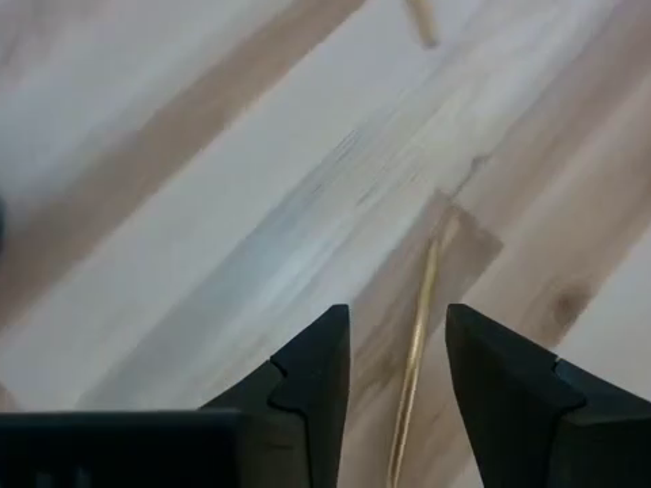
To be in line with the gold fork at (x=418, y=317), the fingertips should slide 0.6in right.
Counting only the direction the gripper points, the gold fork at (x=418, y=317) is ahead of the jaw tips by 2.8in.
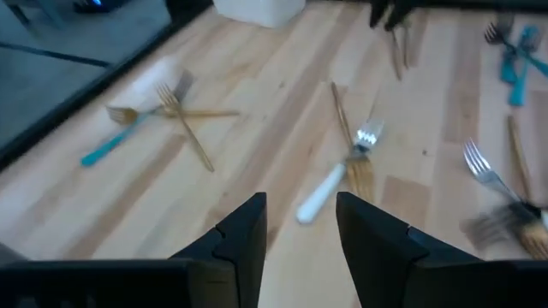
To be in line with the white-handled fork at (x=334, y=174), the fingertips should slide 2.3in right.
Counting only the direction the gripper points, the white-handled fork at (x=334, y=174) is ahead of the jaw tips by 8.2in.
